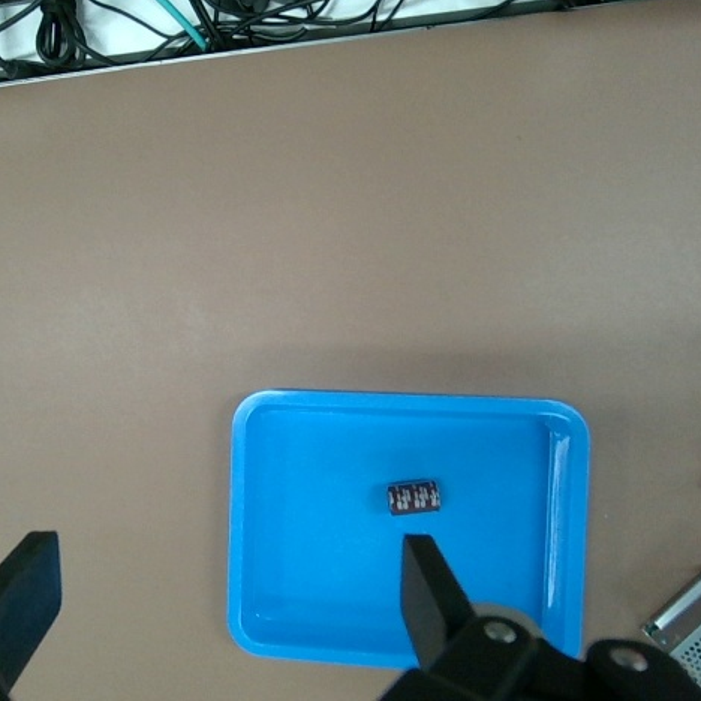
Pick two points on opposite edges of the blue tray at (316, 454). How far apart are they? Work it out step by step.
Actual span ≈ 33.2 cm
Opposite edges: (231, 525), (584, 537)
Apparent span = √((584 - 231)² + (537 - 525)²) = 353 px
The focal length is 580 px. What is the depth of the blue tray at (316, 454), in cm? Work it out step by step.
Distance from the camera = focal length × actual span / apparent span = 580 × 33.2 / 353 = 54.5 cm
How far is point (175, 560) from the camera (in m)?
0.60
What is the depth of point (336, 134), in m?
0.58
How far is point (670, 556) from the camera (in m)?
0.55
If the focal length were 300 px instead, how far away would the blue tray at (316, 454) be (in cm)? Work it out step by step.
Distance from the camera = focal length × actual span / apparent span = 300 × 33.2 / 353 = 28.2 cm
